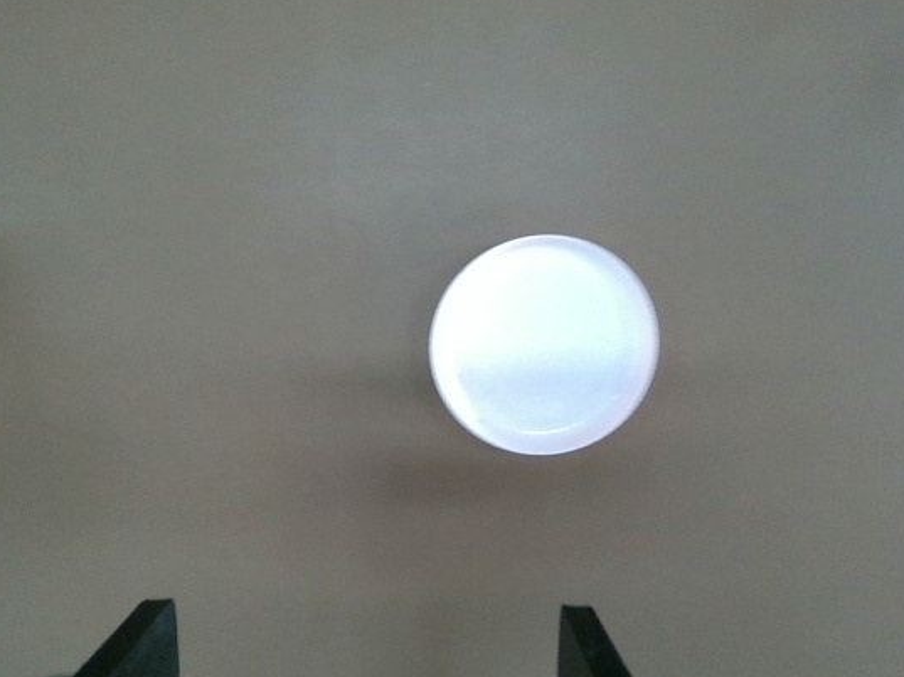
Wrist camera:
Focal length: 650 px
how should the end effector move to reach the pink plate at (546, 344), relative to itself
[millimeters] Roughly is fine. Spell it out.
Right one hundred twenty-five millimetres, up forty-seven millimetres, forward three hundred ninety-nine millimetres.
